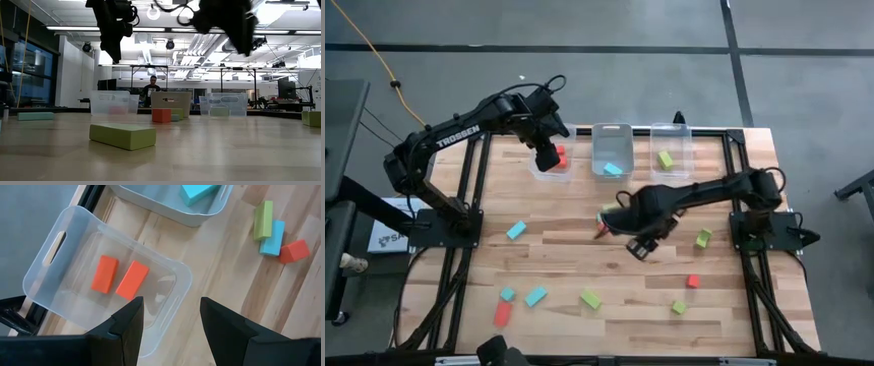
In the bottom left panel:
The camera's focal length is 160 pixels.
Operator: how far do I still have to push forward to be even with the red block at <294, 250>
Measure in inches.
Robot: 6.9 inches.
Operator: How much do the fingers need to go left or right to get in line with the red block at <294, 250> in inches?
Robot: Right: 8.4 inches.
